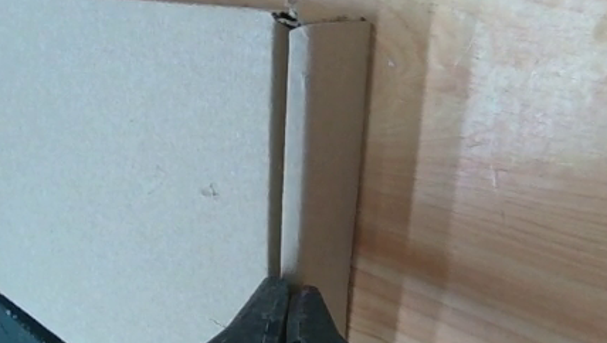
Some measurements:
- the surface at (71, 319) depth value (cm): 23.4
- range the surface at (560, 333) to the surface at (16, 180) (cm): 20.3
- measured depth of the surface at (60, 245) (cm): 22.6
- farther from lens, the surface at (392, 233) or the surface at (526, 12): surface at (392, 233)
